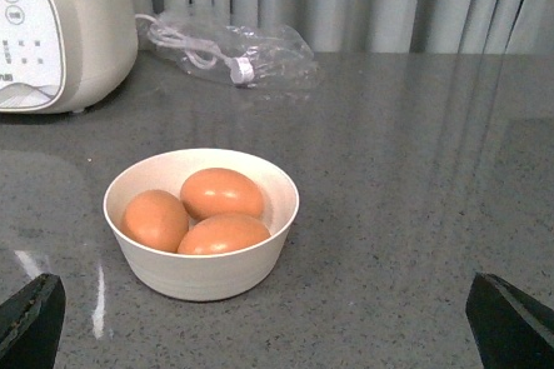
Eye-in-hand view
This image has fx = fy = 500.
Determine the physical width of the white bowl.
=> 10.8 cm
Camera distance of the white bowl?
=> 27.5 cm
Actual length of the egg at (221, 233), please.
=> 5.0 cm
